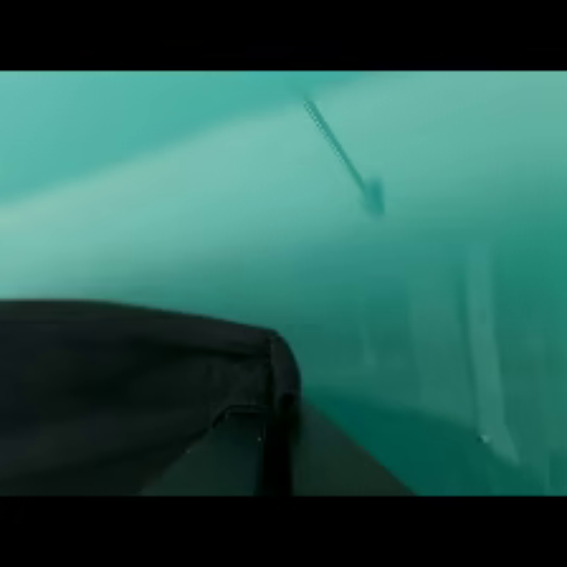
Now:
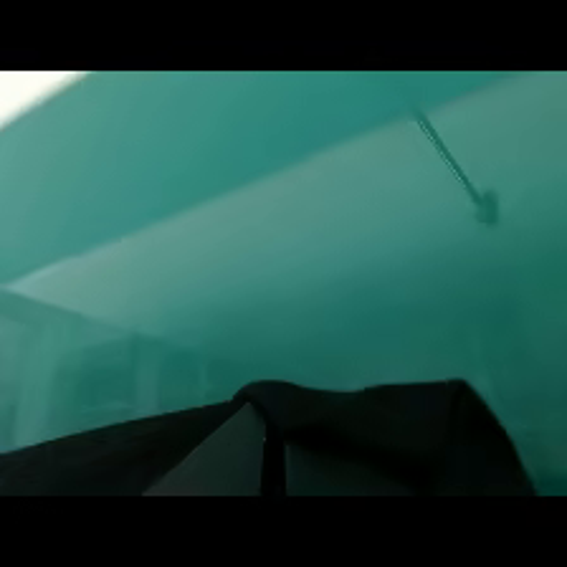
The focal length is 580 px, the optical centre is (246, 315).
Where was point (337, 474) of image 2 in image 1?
on the gripper
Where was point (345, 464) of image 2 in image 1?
on the gripper
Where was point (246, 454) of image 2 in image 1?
on the gripper
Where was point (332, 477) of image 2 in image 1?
on the gripper
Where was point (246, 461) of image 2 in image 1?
on the gripper
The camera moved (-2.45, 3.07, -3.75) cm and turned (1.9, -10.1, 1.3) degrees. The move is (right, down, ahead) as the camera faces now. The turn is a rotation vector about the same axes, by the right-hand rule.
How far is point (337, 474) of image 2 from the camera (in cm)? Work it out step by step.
Match in image 1: it moves with the camera, so can't triangulate
Estimated depth ≈ 11.0 cm
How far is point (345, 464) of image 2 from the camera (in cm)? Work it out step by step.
Match in image 1: it moves with the camera, so can't triangulate
Estimated depth ≈ 11.5 cm
